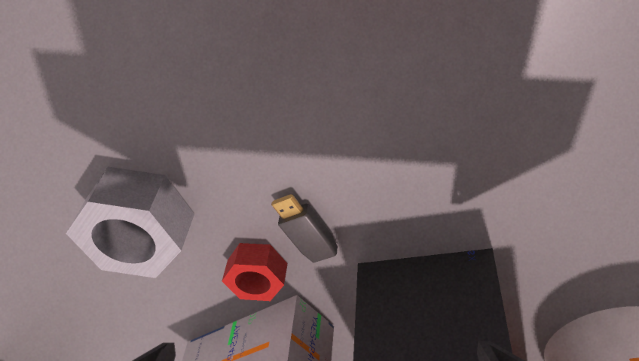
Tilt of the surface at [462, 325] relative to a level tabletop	90 deg
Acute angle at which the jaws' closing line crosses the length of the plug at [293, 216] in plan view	61 deg
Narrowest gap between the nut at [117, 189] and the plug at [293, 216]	2.9 cm
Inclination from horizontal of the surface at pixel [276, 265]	90 deg
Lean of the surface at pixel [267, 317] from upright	0 deg
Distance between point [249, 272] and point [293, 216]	3.9 cm
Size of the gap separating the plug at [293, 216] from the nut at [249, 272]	1.1 cm
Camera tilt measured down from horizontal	49 deg
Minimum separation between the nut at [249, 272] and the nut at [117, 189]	1.9 cm
